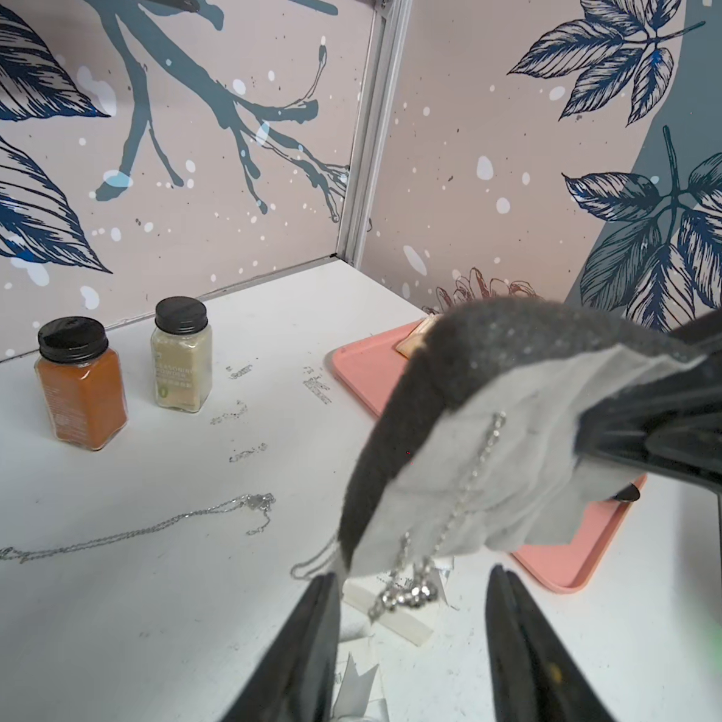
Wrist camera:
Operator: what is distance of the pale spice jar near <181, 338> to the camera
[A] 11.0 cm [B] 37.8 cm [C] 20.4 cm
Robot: [B]
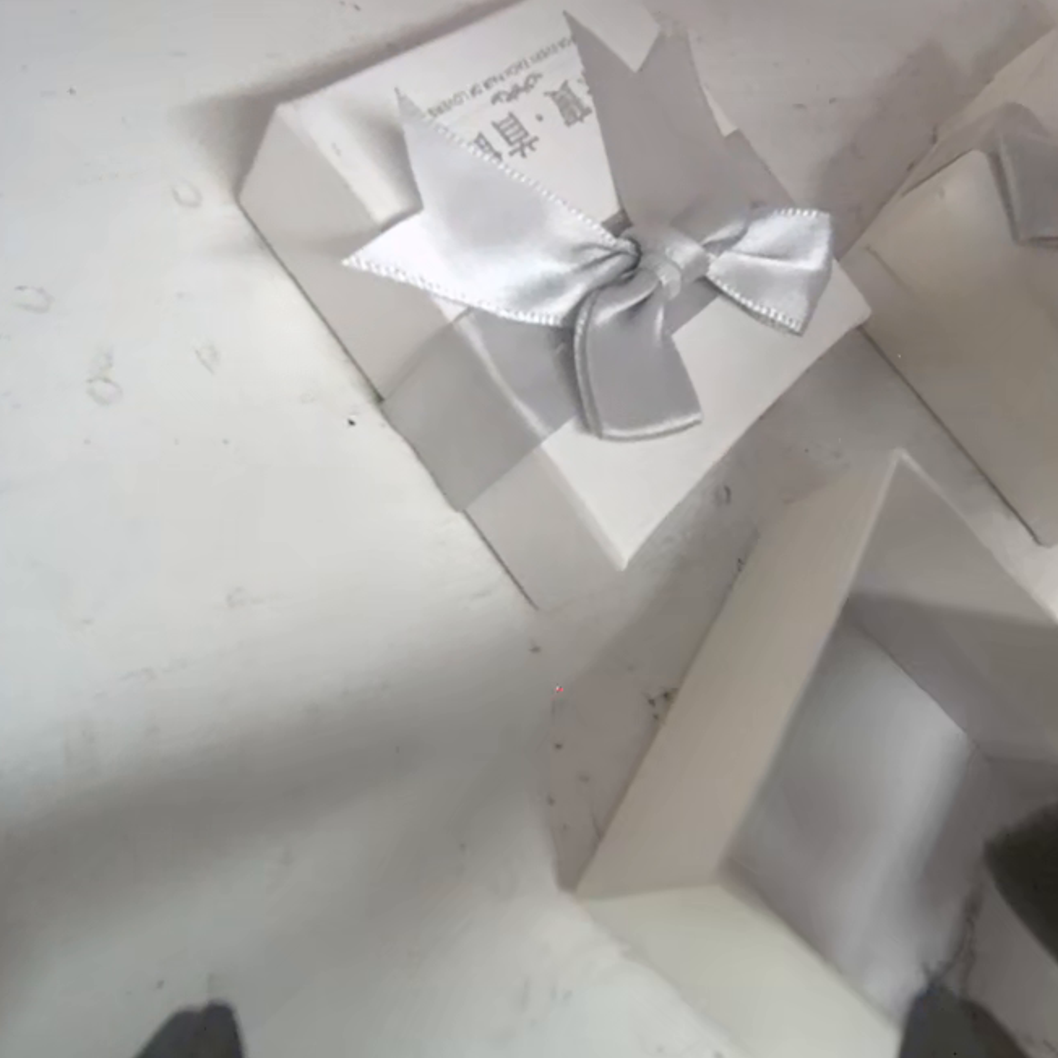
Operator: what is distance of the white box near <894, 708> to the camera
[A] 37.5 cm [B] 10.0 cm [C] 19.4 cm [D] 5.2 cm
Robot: [C]
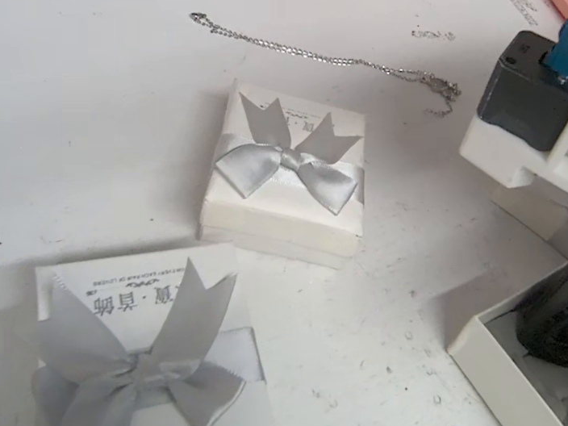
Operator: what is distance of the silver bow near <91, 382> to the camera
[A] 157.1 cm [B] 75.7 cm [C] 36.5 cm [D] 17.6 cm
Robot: [D]
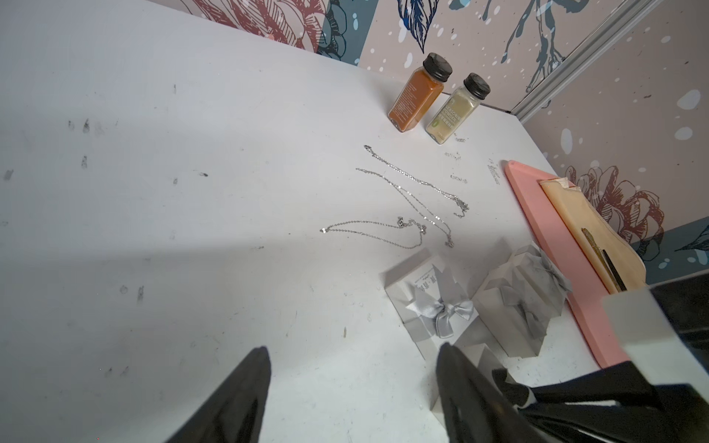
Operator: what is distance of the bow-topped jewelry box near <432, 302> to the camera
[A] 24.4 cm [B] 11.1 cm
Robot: [A]
